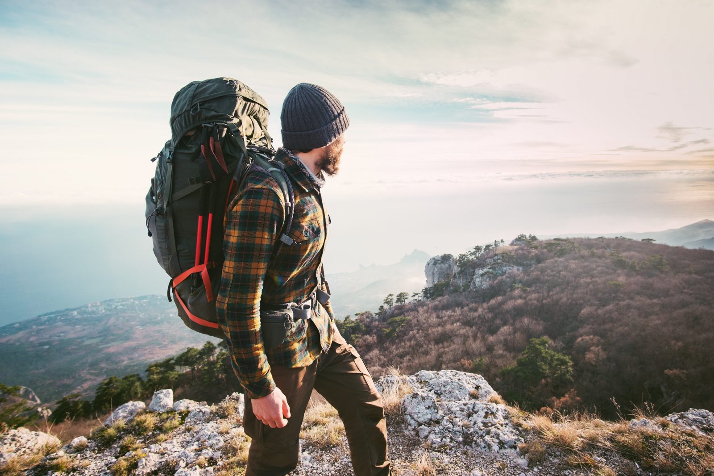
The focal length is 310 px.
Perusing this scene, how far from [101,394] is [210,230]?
1614 cm

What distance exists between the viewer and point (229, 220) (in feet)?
5.43

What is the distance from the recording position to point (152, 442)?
4.63 m

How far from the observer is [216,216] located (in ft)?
5.99

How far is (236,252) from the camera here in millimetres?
1620

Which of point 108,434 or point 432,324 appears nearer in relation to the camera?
point 108,434

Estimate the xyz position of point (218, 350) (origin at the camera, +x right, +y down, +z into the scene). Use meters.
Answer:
(-8.57, 6.97, 19.47)

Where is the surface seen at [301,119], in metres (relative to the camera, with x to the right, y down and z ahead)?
(-0.37, -0.78, 2.08)

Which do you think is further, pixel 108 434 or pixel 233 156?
pixel 108 434

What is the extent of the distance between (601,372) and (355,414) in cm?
1281

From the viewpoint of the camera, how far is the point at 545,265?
2623 centimetres

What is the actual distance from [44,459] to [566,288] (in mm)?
23492

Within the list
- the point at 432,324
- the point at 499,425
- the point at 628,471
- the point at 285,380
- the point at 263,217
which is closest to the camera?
the point at 263,217

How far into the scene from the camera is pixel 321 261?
2.16 m

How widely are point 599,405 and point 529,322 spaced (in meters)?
7.14

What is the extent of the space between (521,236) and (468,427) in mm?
40281

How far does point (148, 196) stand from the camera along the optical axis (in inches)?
85.0

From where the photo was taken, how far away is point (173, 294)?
2047 mm

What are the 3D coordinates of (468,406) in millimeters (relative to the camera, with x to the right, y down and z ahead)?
(1653, 2495, 4676)

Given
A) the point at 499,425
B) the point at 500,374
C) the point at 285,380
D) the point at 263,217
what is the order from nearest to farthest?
the point at 263,217, the point at 285,380, the point at 499,425, the point at 500,374

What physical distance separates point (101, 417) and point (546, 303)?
2160cm

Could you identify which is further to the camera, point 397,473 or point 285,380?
point 397,473

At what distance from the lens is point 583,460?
347 cm
